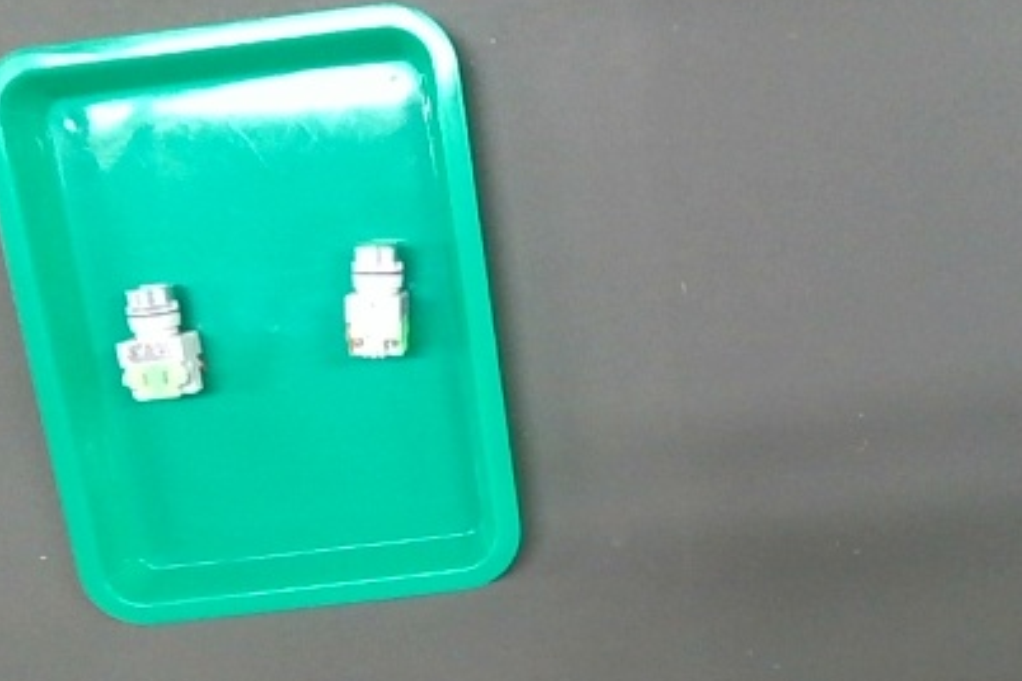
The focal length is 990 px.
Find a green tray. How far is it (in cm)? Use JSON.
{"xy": [217, 163], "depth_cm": 56.2}
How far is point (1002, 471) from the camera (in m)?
0.599
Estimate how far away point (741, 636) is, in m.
0.621
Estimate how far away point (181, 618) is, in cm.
58.8
